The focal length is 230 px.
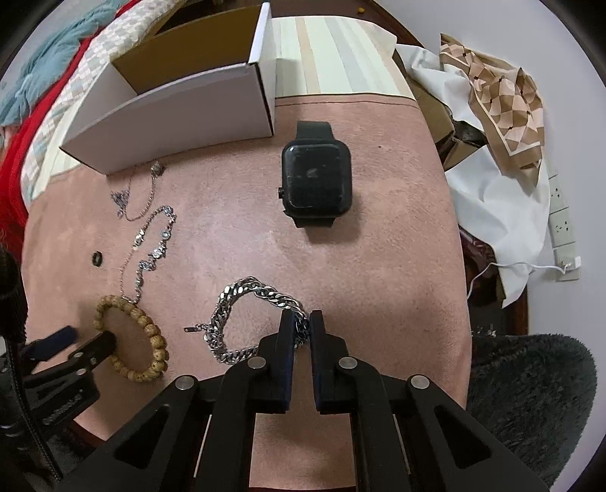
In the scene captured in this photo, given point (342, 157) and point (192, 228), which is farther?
point (192, 228)

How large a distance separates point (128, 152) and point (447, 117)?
0.62 meters

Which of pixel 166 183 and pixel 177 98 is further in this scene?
pixel 166 183

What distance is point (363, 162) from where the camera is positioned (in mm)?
148

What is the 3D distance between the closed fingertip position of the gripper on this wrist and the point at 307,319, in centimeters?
0.4

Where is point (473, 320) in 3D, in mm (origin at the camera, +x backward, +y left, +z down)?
(-505, -482, 177)

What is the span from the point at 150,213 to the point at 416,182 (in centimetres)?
19.8

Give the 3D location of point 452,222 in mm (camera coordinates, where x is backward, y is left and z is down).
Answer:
(-140, -108, -25)

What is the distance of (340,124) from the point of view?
15.4 centimetres

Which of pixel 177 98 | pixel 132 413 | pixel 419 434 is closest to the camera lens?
pixel 419 434

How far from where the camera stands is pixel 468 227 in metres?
0.44

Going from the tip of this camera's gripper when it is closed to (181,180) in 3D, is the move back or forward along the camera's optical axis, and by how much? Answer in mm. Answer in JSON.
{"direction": "forward", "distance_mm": 23}

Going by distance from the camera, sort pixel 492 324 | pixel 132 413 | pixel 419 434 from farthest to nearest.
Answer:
pixel 492 324, pixel 132 413, pixel 419 434

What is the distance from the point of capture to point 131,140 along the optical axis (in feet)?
0.40

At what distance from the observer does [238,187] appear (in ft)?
0.49

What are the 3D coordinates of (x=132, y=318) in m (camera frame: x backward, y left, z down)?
(-0.139, 0.128, 0.046)

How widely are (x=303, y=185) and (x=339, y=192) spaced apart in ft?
0.06

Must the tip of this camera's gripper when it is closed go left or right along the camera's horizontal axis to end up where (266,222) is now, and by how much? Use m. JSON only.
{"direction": "left", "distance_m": 0.023}

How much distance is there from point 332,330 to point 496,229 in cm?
49.5

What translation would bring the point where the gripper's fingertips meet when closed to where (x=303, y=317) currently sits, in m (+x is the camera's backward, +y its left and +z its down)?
(-0.004, 0.000, -0.002)

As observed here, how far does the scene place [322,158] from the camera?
0.10m

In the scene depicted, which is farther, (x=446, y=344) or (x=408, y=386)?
(x=446, y=344)

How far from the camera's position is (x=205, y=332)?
136 millimetres

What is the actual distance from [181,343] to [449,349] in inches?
7.18

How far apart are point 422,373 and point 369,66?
267mm

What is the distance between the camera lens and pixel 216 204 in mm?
148

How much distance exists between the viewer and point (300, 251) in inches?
5.56
